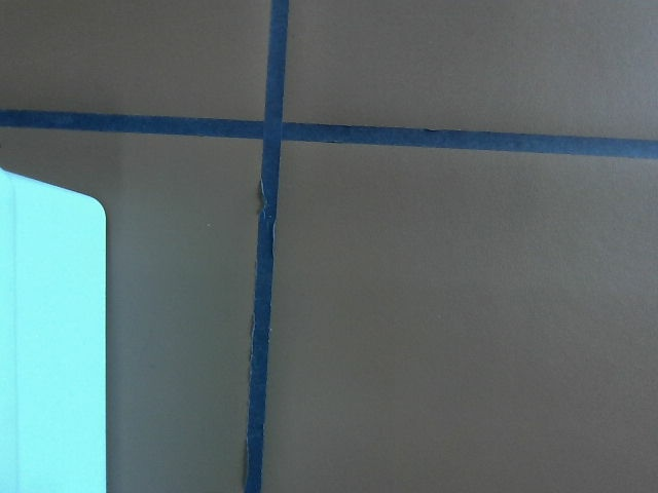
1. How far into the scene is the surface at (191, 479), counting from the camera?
Close to 276 mm.
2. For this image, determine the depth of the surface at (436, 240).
Its depth is about 269 mm.
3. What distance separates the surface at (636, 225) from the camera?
I'd estimate 266 mm.
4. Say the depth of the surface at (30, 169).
272 mm or so.
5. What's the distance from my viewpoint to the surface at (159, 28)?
Approximately 268 mm.
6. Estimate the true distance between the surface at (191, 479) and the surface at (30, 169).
I get 202 mm.
